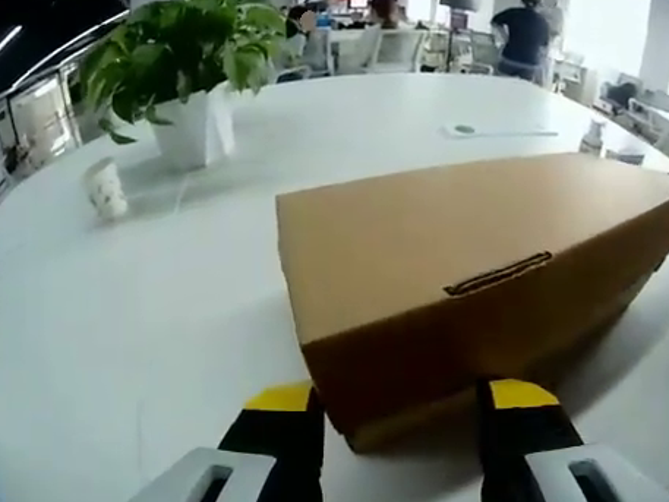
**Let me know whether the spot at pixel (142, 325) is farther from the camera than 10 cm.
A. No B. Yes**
B

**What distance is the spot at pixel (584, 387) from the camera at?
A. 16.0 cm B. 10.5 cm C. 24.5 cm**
A

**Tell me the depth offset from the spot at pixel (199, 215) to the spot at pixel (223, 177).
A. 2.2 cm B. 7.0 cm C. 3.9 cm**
B

